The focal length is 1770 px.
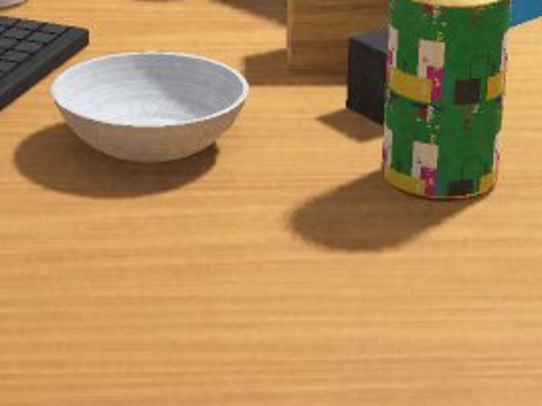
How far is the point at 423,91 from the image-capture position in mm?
971

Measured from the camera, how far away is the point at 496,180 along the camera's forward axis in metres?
1.017

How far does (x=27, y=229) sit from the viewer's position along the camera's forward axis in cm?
95.8

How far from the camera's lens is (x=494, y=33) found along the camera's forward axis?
0.962 metres

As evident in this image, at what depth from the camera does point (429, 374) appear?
0.834m

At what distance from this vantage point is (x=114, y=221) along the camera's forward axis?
0.969 metres

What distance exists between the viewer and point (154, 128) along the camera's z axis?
0.996 m

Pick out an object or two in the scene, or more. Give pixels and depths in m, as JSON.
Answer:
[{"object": "bowl", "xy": [150, 99], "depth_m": 1.095}]
